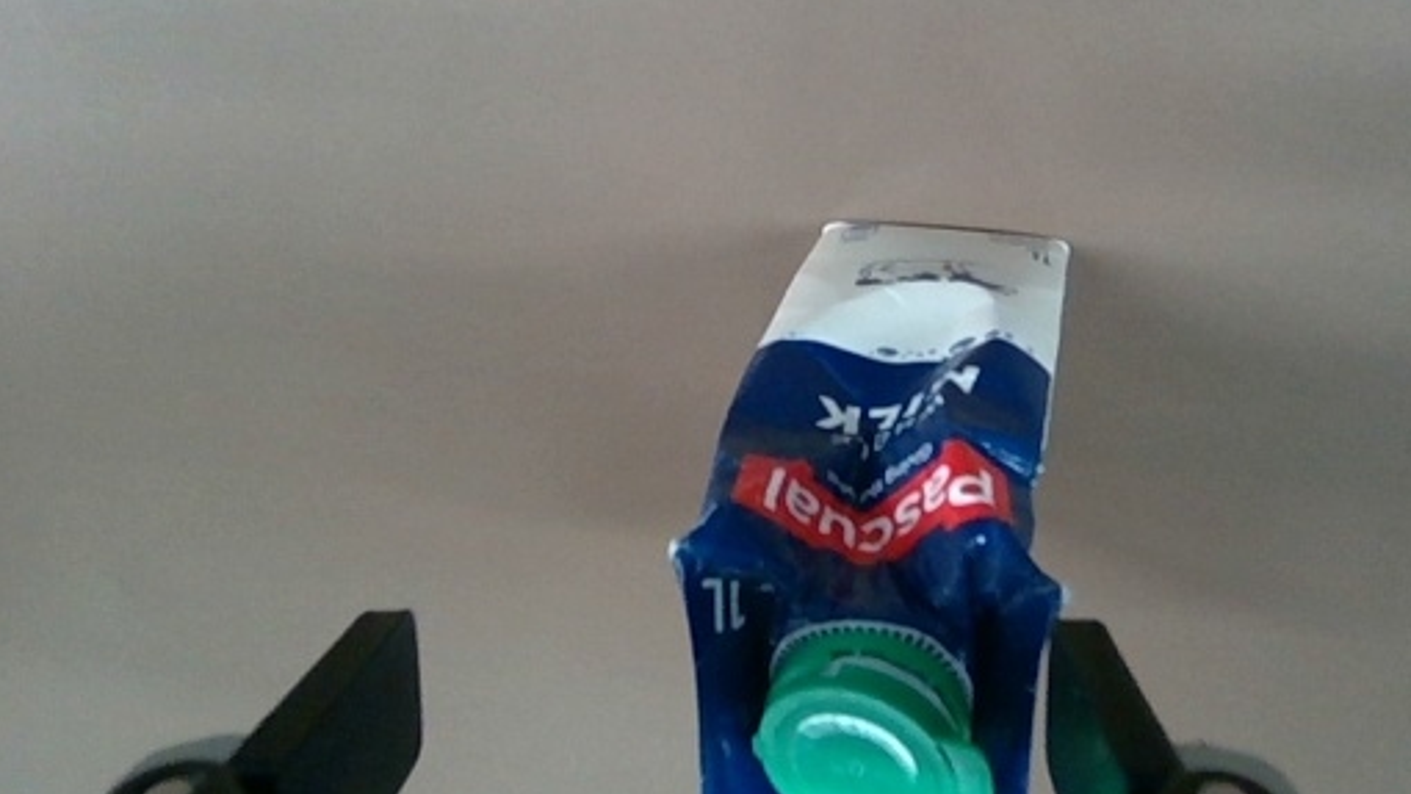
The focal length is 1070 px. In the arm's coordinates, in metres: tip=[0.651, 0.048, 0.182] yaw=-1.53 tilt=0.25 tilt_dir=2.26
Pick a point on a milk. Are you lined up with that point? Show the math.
Milk: at (878, 543)
Spot straight below the gripper: (744, 645)
Offset right in the picture ≈ 0.017 m
Offset up in the picture ≈ 0.009 m
Picture right, in the arm's axes = (cos(yaw), sin(yaw)) = (cos(-1.53), sin(-1.53)) = (0.041, -0.999)
Picture up, in the arm's axes = (-sin(yaw), cos(yaw)) = (0.999, 0.041)
Move = offset right × picture right + offset up × picture up = 0.017 × (0.041, -0.999) + 0.009 × (0.999, 0.041) = (0.010, -0.017) m
Goal = tip + move = (0.651, 0.048) + (0.010, -0.017) = (0.661, 0.031) m
Length of the move = √(0.010² + (-0.017)²) = 0.01972 m
Lined up (within 0.02 m)? 0.01972 < 0.02, so yes
